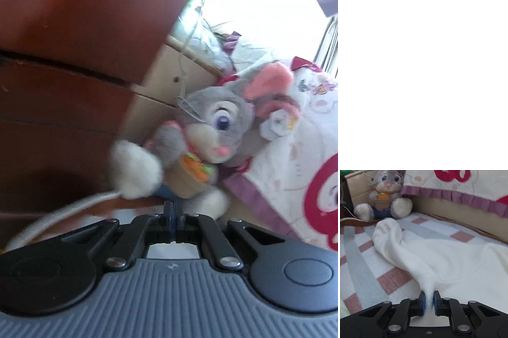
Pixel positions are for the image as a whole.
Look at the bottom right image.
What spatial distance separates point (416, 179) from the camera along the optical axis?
49.4 cm

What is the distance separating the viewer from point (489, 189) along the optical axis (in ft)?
0.97

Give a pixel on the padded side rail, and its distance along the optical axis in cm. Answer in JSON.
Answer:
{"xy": [462, 210], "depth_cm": 43.1}

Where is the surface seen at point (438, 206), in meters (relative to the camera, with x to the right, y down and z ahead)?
(0.064, -0.226, 0.519)

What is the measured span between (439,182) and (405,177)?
204 mm

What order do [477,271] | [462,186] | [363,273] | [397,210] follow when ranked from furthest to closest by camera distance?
1. [397,210]
2. [462,186]
3. [363,273]
4. [477,271]

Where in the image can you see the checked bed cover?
(357, 259)

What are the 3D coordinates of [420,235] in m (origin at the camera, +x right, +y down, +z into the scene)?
(-0.013, -0.066, 0.415)

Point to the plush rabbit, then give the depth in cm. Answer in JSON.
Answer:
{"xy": [387, 190], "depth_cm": 54.5}

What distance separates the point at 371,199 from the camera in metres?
0.58

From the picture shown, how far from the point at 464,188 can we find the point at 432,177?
16.6 centimetres

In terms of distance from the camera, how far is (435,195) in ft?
1.59

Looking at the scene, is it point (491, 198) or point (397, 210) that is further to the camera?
point (397, 210)

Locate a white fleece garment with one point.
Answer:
(446, 259)

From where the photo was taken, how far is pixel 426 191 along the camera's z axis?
506 mm

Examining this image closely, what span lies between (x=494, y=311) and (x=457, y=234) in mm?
345

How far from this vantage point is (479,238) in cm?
35.5

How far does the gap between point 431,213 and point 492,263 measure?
0.44 metres

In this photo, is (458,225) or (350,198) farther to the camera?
(350,198)

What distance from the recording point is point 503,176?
23.4cm

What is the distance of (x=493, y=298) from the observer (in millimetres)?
159
